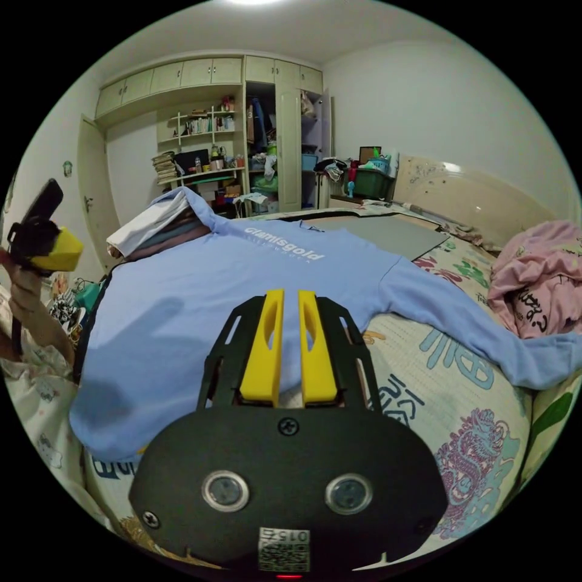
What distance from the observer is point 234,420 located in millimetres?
78

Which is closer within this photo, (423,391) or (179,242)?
(423,391)

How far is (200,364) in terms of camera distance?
0.261 m

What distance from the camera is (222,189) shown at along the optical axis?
326.0cm

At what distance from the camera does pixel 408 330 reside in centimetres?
32.1

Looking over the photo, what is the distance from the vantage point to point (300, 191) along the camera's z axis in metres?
3.670

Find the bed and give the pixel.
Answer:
(461,424)

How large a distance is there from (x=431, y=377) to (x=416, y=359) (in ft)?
0.156

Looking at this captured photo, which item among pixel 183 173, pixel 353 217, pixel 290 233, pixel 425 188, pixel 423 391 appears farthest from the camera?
pixel 183 173

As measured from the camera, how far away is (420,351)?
27.3 cm

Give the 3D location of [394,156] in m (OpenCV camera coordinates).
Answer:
(1.724, -2.302, 1.982)

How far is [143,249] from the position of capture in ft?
2.418

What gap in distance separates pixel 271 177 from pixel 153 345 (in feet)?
12.850

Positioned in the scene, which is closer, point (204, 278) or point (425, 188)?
point (204, 278)

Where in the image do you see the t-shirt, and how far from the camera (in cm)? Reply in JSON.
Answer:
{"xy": [242, 291], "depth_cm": 43.3}

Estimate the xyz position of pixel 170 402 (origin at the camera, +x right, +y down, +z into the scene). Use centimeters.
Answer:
(-18.5, 16.5, 19.7)

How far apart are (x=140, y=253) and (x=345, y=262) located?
103.9cm

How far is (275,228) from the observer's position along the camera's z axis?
0.863 meters

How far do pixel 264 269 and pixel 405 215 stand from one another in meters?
2.022
